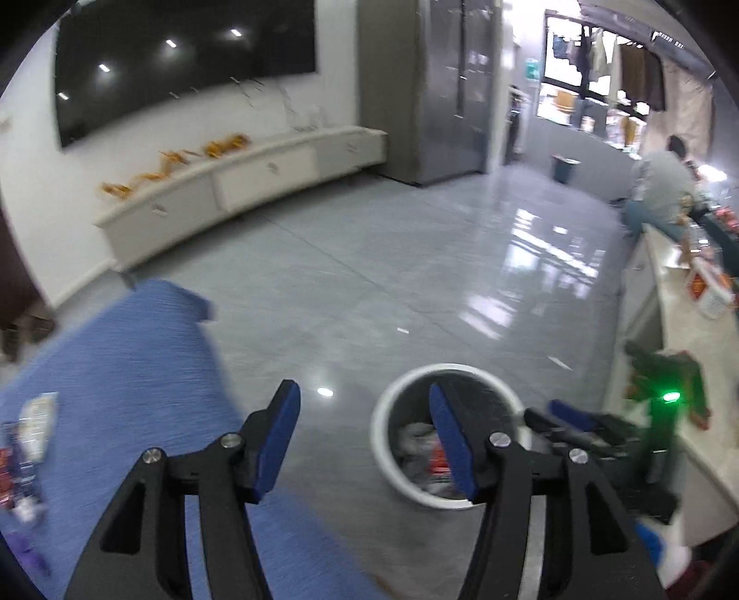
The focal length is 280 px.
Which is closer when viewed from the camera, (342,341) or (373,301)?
(342,341)

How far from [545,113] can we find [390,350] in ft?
12.541

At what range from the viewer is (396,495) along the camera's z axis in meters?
0.527

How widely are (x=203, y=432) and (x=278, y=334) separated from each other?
70.1cm

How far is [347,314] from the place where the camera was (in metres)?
0.935

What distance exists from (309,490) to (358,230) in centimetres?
114.2

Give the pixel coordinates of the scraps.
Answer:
(20, 461)

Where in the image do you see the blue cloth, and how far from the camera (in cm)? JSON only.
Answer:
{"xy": [138, 369], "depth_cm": 22.1}

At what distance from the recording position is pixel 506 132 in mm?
2203

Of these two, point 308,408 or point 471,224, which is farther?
point 471,224

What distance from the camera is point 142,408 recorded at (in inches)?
7.52

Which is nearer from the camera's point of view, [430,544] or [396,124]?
[430,544]

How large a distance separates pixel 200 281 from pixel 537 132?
12.577ft

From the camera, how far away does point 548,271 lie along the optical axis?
3.728 feet

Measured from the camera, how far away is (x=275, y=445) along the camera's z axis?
8.2 cm

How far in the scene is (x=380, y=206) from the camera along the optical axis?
1.569 m

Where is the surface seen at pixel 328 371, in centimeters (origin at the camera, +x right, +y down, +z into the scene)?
(-10.3, 16.8, 77.2)

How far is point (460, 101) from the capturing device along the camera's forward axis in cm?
153.4

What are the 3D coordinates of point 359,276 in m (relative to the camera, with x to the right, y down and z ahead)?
(-0.021, -0.132, 1.079)
